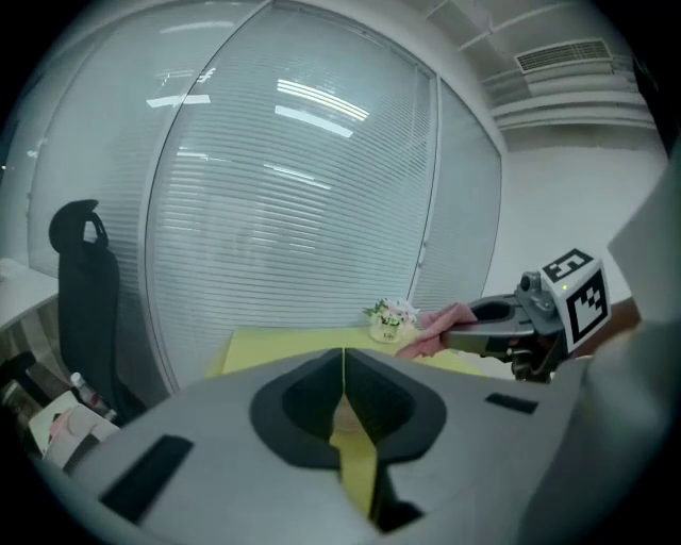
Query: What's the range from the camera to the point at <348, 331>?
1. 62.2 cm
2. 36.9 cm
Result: 1.
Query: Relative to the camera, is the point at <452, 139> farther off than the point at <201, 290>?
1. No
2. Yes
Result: 2.
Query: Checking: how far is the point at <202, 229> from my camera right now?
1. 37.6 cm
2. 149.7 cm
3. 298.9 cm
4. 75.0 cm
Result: 1.
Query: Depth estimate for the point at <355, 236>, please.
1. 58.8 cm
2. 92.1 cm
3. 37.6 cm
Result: 1.
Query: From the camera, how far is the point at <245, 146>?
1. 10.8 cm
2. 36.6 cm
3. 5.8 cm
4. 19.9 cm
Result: 2.
